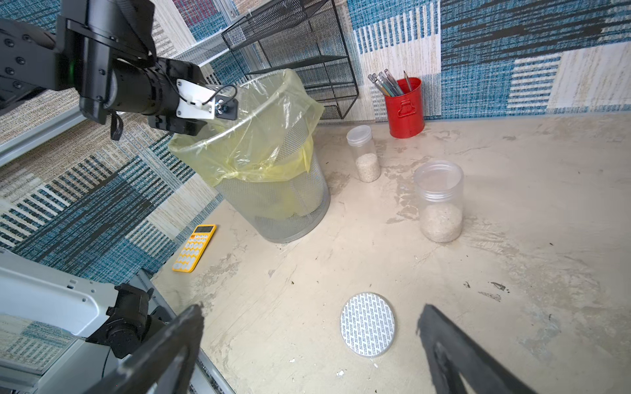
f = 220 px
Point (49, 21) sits 48.8 cm from the camera.
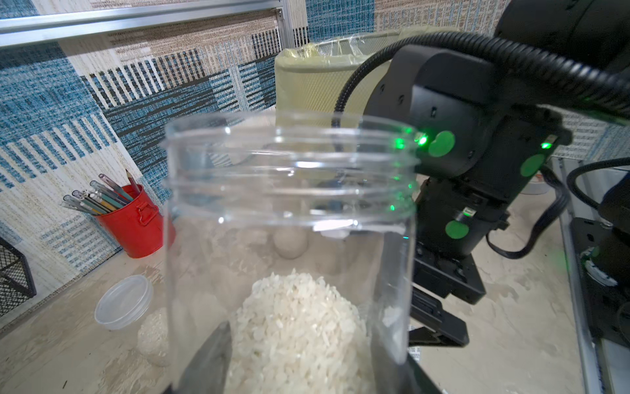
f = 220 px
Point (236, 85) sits 65.7 cm from the camera.
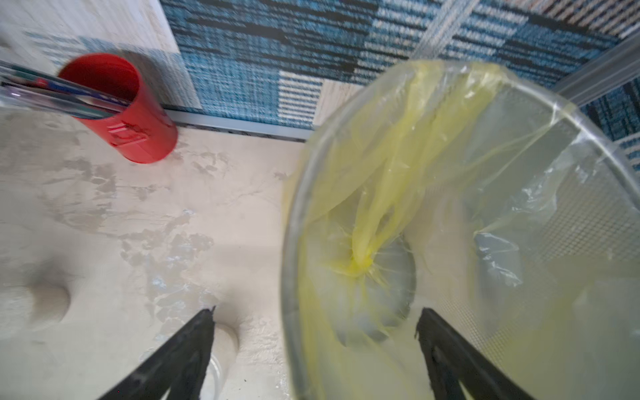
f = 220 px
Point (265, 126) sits 44.2 cm from the camera.
